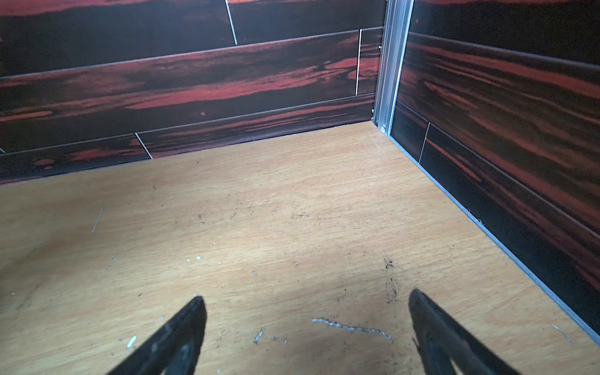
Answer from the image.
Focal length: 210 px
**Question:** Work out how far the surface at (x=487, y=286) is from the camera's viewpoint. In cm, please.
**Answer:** It's 19.0 cm away.

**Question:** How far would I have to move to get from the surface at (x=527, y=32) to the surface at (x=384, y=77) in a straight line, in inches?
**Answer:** It's about 8.9 in.

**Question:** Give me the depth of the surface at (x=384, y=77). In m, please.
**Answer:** Roughly 0.420 m from the viewpoint.

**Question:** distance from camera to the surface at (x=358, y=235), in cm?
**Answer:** 24.0 cm.

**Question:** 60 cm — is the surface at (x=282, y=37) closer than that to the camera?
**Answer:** yes

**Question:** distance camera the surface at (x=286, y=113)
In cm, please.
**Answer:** The surface at (x=286, y=113) sits about 43.4 cm away.

